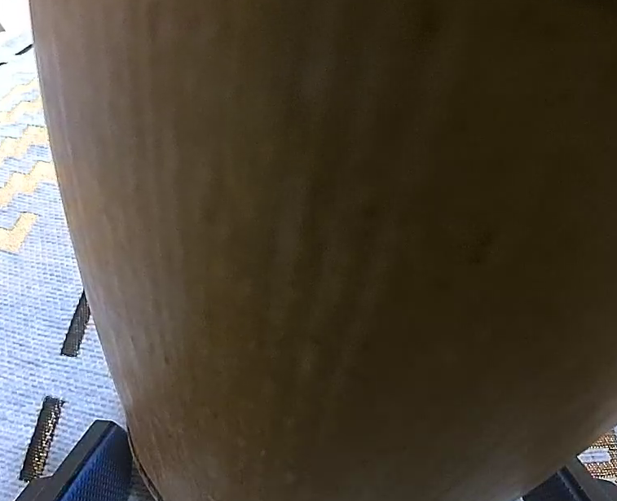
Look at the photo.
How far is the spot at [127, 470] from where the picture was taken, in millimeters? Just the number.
107
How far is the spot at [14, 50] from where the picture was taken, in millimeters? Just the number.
268
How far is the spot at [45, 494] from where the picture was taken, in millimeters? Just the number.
76
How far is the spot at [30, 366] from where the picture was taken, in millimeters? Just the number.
123
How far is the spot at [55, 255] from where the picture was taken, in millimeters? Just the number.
153
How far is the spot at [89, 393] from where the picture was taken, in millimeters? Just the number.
122
